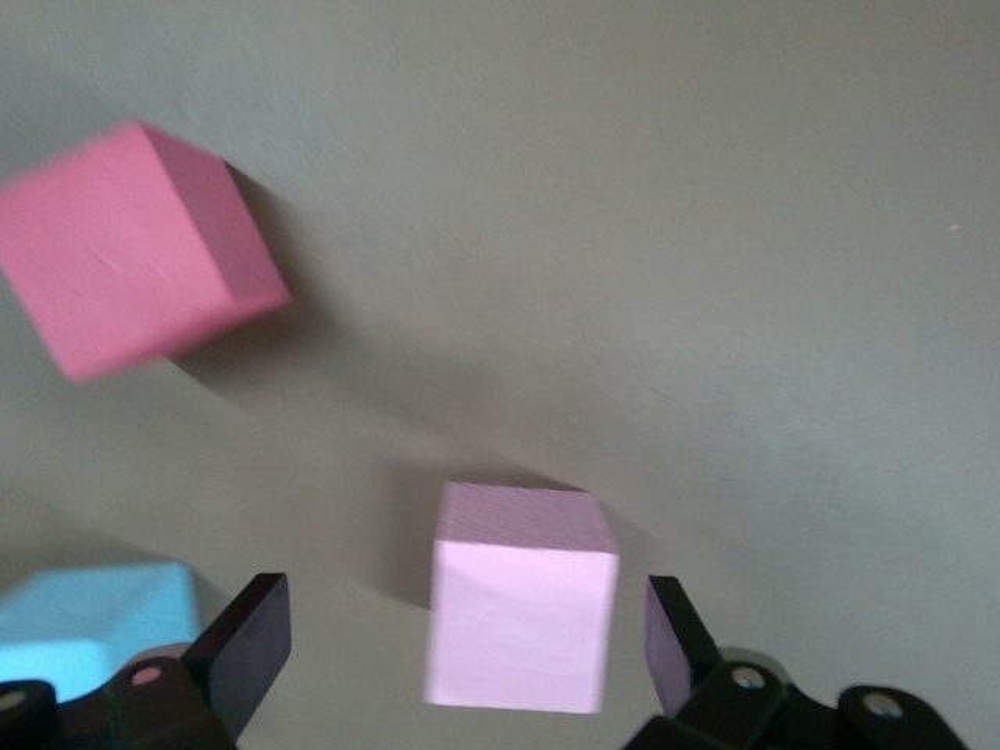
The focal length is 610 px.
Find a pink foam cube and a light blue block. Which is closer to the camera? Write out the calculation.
Pink foam cube: pixel (133, 253), depth ≈ 18.3 cm
Light blue block: pixel (74, 624), depth ≈ 21.6 cm
Compare the depths: 18.3 < 21.6
Answer: pink foam cube
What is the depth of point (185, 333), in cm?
20.2
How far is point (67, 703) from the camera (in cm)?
10.4
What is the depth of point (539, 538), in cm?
21.0
